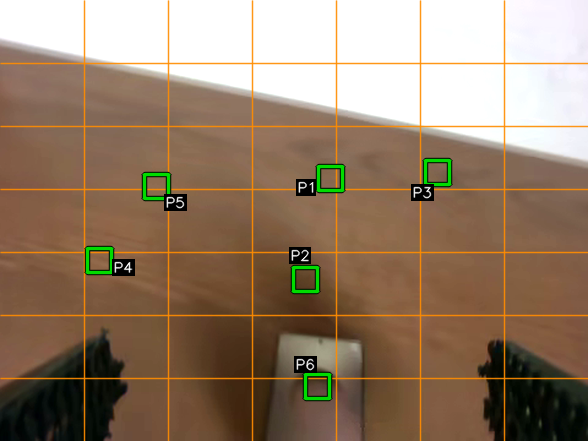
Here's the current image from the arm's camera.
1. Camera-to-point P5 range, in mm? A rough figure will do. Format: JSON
{"value_mm": 451}
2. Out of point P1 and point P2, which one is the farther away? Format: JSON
{"value": "point P1"}
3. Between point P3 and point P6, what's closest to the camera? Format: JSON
{"value": "point P6"}
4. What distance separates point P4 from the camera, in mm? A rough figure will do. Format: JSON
{"value_mm": 384}
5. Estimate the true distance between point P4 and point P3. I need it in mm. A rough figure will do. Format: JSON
{"value_mm": 416}
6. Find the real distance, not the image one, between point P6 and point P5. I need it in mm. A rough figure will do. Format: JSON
{"value_mm": 275}
